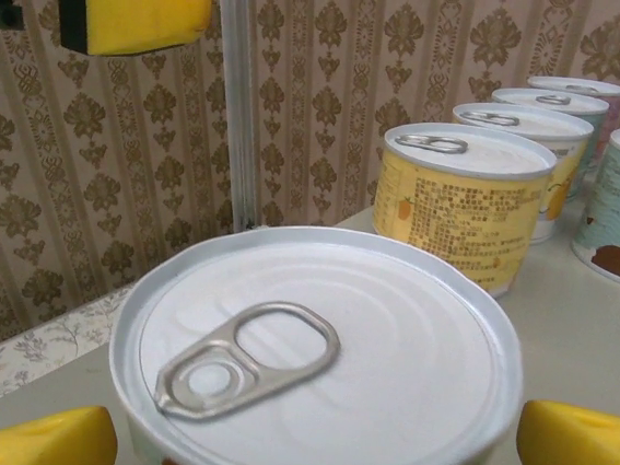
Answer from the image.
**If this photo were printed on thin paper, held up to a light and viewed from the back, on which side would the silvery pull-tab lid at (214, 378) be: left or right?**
Right

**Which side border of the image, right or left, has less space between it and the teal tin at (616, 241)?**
Right

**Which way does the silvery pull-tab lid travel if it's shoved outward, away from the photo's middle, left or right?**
Left

